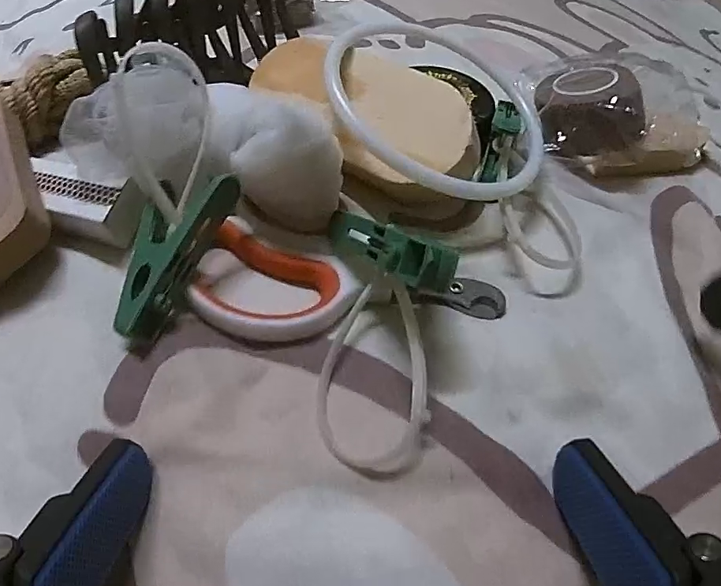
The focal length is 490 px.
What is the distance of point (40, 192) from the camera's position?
5.33 inches

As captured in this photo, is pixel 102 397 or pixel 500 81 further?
pixel 500 81

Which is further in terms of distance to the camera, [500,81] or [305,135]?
[500,81]

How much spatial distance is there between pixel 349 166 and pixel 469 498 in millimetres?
103

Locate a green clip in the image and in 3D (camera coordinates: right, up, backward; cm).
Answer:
[176, 259], at (-4.9, 0.9, -12.3)

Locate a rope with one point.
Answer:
(38, 89)

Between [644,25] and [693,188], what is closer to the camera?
[693,188]

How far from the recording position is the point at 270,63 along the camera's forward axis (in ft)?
0.54

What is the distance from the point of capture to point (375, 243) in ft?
0.40

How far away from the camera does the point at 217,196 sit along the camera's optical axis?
0.13 metres

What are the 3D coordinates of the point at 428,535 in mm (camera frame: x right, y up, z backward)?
(15, -53, -97)

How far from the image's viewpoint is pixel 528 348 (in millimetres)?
131

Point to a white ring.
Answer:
[432,113]

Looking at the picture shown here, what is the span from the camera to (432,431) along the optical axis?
0.375 feet

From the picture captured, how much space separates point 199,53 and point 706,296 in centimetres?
20.0

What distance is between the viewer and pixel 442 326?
0.14 metres

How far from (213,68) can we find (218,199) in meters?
0.08

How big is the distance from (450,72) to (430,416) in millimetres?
145

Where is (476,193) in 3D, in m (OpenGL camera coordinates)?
(0.034, 0.030, -0.140)

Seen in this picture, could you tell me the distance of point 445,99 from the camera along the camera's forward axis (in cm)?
14.2
